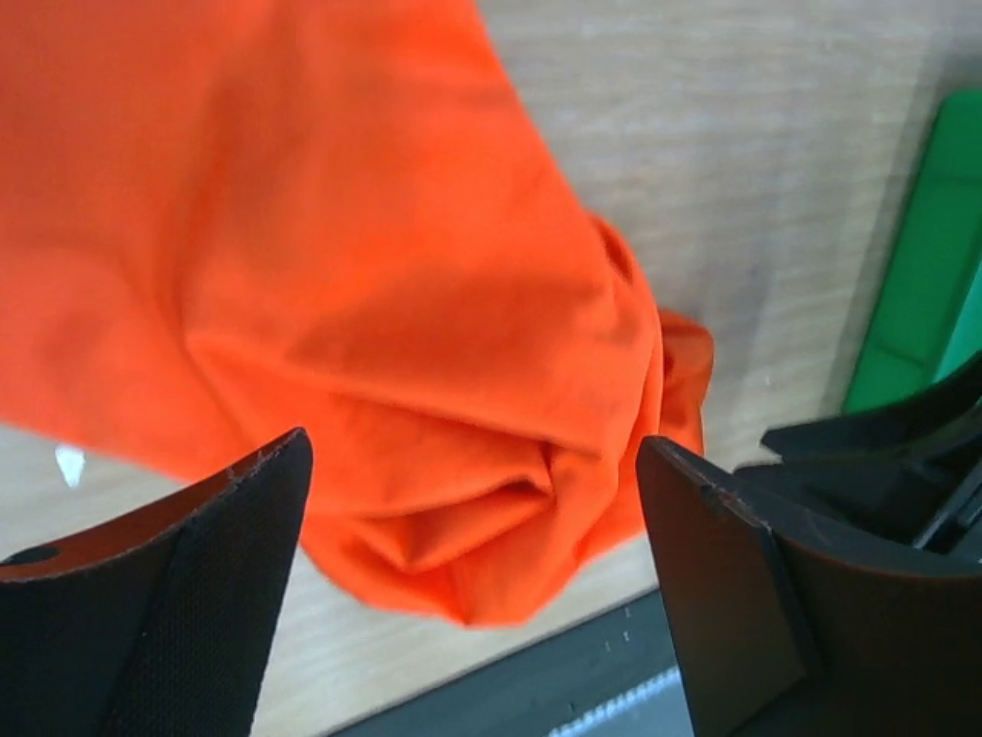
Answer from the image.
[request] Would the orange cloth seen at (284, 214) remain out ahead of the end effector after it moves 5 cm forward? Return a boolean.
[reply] true
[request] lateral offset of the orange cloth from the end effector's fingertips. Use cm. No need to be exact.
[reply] left by 7 cm
